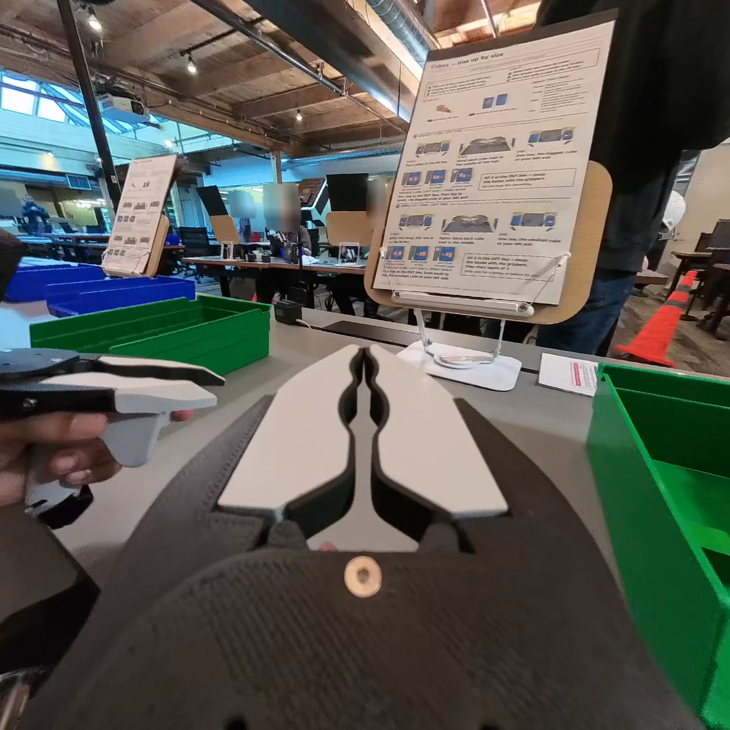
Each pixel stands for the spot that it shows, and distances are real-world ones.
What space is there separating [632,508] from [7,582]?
455 millimetres

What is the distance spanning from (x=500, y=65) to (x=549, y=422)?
0.582 metres

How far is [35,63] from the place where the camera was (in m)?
4.165

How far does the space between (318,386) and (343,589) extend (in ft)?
0.199

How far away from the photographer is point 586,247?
418 millimetres

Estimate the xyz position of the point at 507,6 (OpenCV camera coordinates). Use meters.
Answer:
(1.470, -3.691, 3.154)

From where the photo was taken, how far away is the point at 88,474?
0.215 meters

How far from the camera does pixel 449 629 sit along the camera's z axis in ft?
0.147

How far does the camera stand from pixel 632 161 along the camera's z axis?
2.192 feet

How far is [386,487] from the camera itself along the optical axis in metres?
0.071

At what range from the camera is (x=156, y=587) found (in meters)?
0.052

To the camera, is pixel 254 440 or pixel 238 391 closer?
pixel 254 440

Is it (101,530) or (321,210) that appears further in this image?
(321,210)

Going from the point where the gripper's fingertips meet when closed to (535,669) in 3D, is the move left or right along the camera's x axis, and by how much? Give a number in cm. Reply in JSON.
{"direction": "right", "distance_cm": 2.3}

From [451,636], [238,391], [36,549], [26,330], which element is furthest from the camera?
[26,330]

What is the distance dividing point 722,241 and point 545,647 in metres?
5.533

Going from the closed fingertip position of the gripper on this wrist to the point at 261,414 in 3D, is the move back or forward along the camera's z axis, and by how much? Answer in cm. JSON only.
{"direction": "back", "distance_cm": 5.6}

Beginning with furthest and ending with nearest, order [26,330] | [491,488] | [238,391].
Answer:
[26,330] → [238,391] → [491,488]

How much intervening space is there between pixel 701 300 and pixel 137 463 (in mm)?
6250

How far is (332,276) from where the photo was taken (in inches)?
91.61

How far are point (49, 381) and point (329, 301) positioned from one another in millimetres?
2236

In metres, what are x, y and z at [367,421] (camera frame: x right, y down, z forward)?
(0.004, 0.077, 0.413)

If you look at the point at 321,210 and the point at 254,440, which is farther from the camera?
the point at 321,210

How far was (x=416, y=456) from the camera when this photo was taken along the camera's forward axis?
0.077m

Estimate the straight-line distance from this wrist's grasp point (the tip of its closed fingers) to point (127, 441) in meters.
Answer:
0.172

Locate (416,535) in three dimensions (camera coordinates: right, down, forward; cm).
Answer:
(1.2, 4.0, 7.2)

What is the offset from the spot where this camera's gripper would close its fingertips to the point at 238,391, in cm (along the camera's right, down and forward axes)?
(-19.9, 4.9, 33.7)
